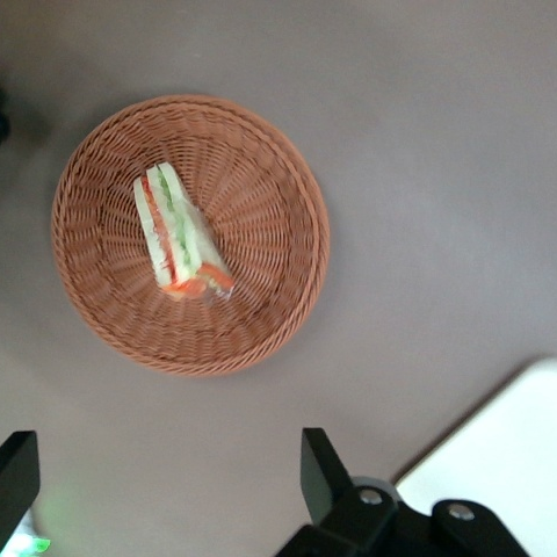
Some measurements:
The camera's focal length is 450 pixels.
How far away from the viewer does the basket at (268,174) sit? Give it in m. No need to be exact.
0.48
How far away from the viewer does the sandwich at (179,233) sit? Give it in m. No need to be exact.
0.45
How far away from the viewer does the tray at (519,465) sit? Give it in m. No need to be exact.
0.54
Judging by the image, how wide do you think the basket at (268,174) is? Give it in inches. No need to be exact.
12
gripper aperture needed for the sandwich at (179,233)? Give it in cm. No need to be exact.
6
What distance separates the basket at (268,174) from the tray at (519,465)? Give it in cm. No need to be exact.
46
